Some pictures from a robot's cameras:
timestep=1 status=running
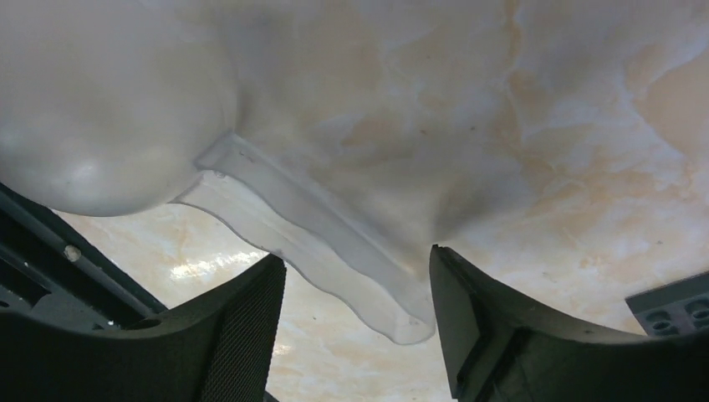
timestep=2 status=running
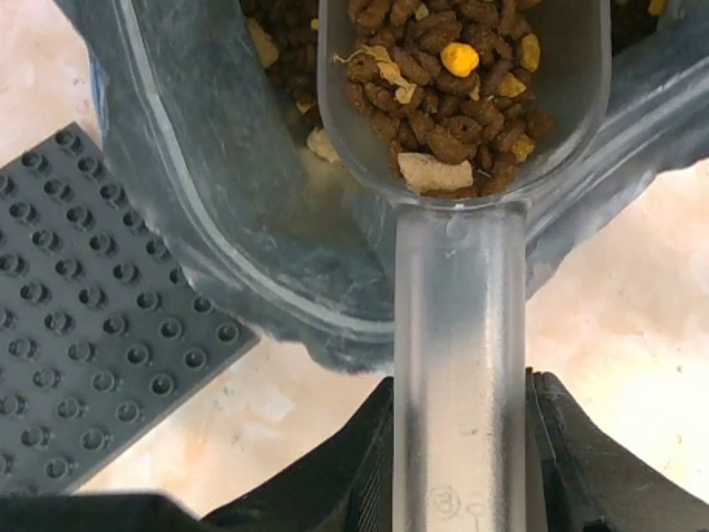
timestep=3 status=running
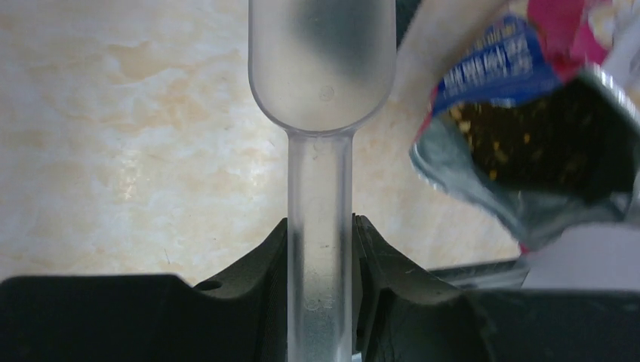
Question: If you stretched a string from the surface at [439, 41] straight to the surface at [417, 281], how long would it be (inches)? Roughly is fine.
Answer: 15 inches

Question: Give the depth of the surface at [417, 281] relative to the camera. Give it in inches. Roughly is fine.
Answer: 3 inches

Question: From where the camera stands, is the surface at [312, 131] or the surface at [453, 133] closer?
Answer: the surface at [312, 131]

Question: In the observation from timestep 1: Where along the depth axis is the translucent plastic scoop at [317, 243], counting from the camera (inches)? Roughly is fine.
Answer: 6 inches

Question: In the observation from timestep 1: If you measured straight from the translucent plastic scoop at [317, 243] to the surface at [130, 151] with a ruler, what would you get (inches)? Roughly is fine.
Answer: 3 inches

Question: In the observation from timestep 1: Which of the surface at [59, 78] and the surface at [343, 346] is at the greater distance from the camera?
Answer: the surface at [343, 346]

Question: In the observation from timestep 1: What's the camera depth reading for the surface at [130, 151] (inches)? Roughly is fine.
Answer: 5 inches

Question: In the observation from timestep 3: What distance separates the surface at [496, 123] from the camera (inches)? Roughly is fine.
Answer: 12 inches

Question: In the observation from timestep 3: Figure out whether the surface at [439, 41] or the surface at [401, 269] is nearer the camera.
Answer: the surface at [401, 269]

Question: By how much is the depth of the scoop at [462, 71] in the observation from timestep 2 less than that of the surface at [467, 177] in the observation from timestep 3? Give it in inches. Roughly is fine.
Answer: 6 inches

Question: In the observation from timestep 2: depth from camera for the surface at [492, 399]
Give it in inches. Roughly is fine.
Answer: 5 inches

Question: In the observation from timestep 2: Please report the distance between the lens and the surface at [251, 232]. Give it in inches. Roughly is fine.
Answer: 8 inches

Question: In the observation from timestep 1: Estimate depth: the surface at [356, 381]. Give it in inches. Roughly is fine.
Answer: 10 inches

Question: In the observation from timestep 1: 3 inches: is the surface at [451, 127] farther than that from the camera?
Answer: yes

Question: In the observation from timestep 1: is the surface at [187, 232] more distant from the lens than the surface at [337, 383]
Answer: no

